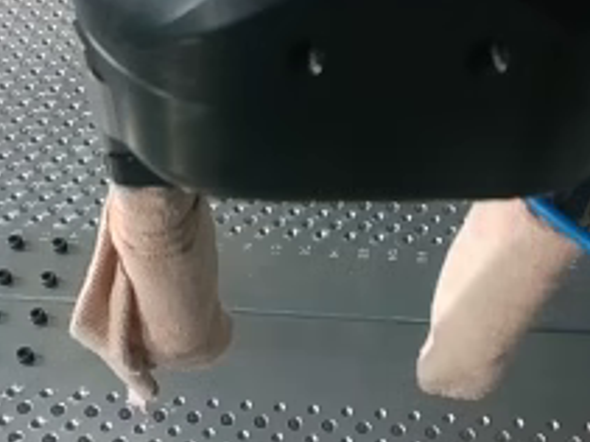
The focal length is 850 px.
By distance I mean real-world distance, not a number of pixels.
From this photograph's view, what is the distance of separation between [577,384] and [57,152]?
1.318ft

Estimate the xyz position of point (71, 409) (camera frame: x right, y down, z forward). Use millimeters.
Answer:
(-132, 111, 492)

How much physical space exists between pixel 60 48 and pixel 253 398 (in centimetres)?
37.9

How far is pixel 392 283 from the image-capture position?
0.561 metres

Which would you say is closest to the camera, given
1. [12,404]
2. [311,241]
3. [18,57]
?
[12,404]

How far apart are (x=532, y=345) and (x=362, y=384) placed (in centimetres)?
11.3

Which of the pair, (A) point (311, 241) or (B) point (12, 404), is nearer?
(B) point (12, 404)

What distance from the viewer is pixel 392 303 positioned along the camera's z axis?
55.1 cm

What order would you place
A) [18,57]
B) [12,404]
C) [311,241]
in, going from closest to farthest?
[12,404], [311,241], [18,57]

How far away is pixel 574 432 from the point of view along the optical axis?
489 mm

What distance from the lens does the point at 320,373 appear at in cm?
51.3

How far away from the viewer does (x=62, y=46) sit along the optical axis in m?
0.730

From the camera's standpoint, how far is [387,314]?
0.545 meters

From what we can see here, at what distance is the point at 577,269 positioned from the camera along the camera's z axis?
22.60 inches

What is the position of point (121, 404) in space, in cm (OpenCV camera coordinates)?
(-10.2, 10.8, 49.4)

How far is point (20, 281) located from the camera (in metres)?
0.556

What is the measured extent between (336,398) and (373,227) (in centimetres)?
14.1

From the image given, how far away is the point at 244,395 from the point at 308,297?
0.277ft

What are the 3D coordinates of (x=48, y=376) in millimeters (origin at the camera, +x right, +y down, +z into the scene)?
(-149, 94, 508)

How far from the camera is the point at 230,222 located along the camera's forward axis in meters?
0.597

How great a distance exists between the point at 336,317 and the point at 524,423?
131mm

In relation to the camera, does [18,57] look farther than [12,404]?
Yes
